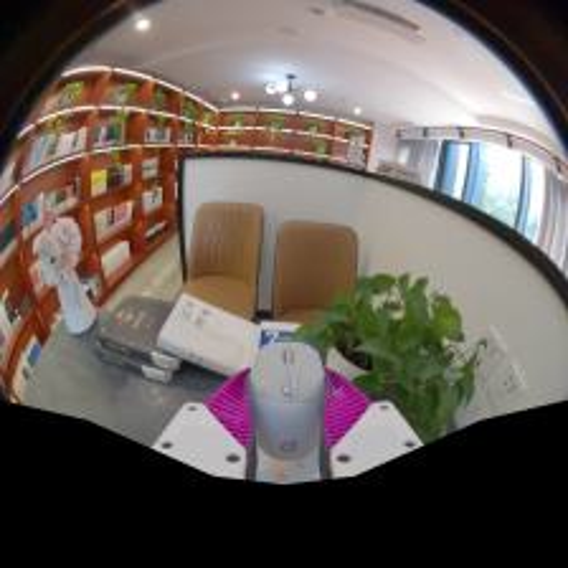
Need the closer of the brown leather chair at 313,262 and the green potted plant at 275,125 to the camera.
brown leather chair

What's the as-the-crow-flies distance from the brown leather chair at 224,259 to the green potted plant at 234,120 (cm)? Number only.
388.1

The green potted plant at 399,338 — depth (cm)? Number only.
25.2

